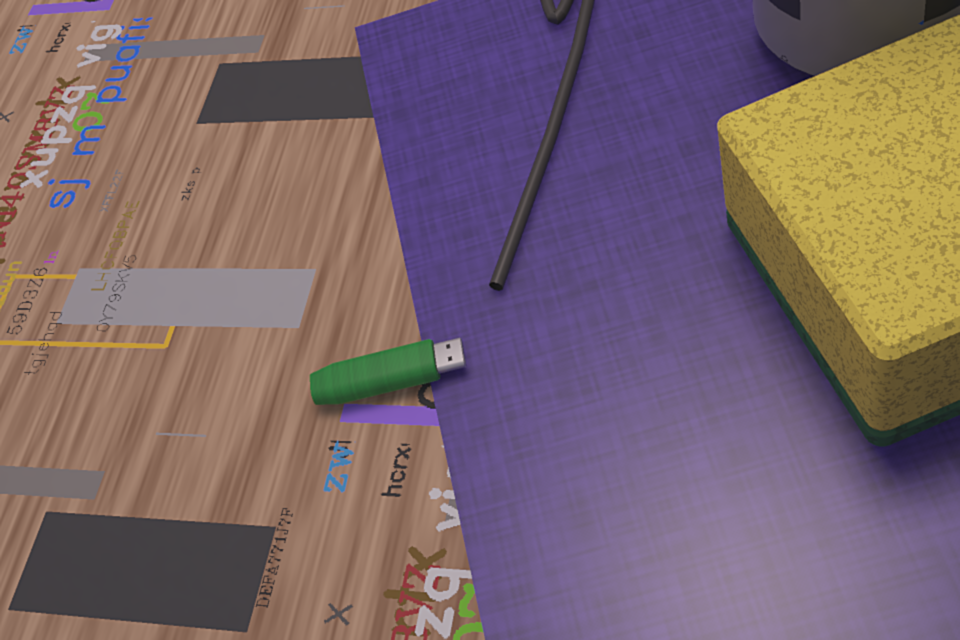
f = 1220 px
I'm trying to figure out how much farther back pixel (811,59) is than pixel (952,485). Any idea? I need it in m. about 0.059 meters
How far does the plug at (385,371) sit from pixel (952,485)? I need it in m. about 0.129 meters
How far is pixel (796,321) from me, looking through this camera? I need it in m. about 0.276 meters
Measure how far pixel (625,225) and pixel (796,321) are from each other. I need it in m. about 0.054 meters
How far is pixel (819,299) from where the picture was taken? I need it in m. about 0.251 meters
Give me the range from the camera to pixel (625,225). I need it in m. about 0.309 meters
